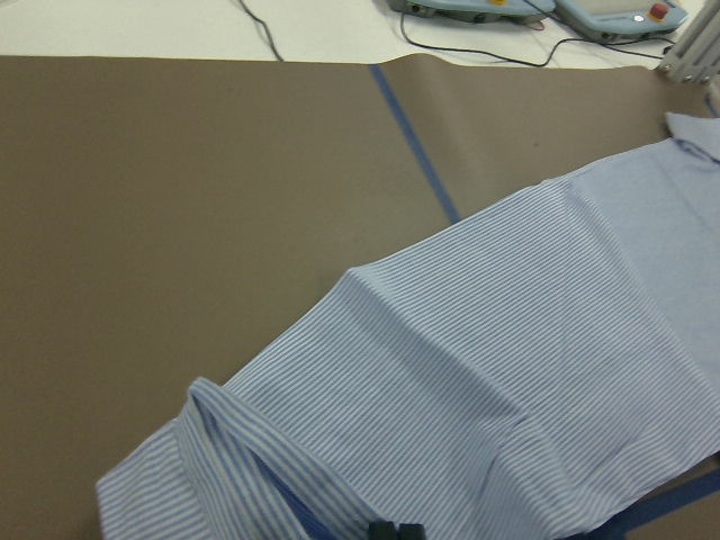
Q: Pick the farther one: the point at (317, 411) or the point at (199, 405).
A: the point at (317, 411)
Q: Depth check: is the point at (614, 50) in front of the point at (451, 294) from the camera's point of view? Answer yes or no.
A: no
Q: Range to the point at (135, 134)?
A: 355 millimetres
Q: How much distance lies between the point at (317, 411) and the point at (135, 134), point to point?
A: 228 millimetres
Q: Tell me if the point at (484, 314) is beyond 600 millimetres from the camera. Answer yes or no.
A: no
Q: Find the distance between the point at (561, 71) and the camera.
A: 556 millimetres
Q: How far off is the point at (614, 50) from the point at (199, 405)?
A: 933 millimetres
